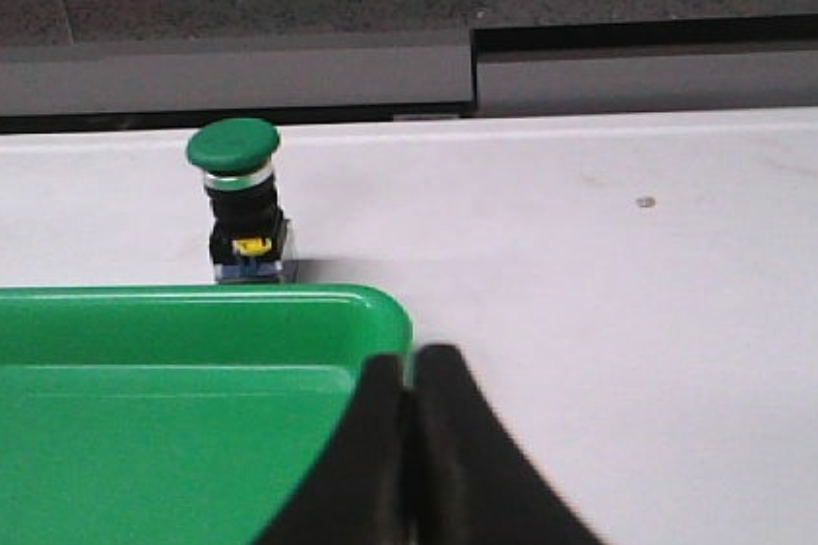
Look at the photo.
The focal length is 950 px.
Robot, how far forward along the gripper's pointing direction is the green button at (229, 146) from your fingertips?
Answer: roughly 266 mm
sideways offset the green button at (229, 146) vs gripper
Answer: left: 75 mm
